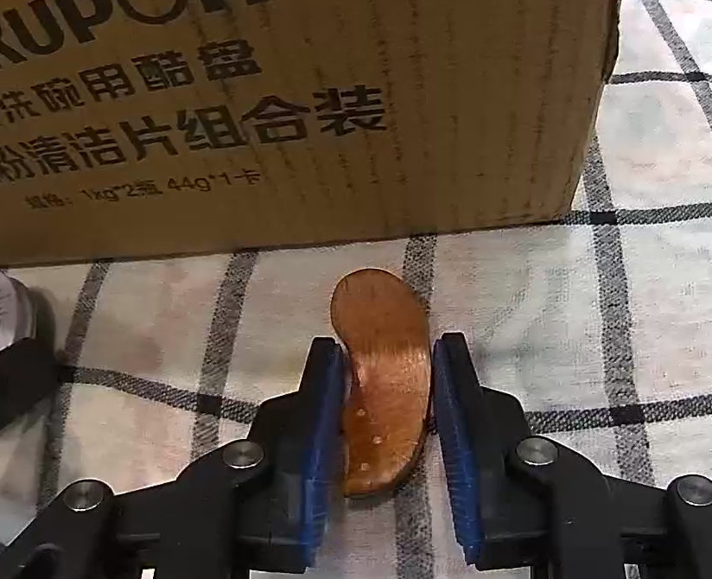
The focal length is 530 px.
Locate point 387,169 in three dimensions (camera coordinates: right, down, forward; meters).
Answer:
(0.007, -0.027, 0.118)

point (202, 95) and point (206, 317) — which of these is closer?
point (202, 95)

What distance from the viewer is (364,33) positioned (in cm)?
8.3

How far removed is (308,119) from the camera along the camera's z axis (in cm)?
10.3

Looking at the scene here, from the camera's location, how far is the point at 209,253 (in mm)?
155

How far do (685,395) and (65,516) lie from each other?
13.2 centimetres

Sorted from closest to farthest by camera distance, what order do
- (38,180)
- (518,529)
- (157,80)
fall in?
(518,529) → (157,80) → (38,180)

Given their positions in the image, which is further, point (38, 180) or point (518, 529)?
point (38, 180)

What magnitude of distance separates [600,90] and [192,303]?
0.121m

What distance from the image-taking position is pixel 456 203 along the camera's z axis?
0.428 feet

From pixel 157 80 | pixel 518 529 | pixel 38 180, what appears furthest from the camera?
pixel 38 180

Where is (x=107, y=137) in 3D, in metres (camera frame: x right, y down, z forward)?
(-0.056, -0.032, 0.107)

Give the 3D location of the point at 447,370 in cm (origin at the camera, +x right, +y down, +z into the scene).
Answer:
(1.8, 1.6, 10.6)

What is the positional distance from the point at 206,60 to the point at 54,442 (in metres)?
0.119

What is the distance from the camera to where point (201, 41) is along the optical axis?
84 millimetres

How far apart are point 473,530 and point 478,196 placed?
0.271ft

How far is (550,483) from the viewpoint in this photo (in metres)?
0.071

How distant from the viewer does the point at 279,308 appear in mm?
145

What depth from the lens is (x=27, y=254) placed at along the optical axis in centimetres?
15.9

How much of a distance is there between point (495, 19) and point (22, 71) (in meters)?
0.094

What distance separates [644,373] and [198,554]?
108 millimetres

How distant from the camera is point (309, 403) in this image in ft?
0.317

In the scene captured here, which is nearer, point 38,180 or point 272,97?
point 272,97
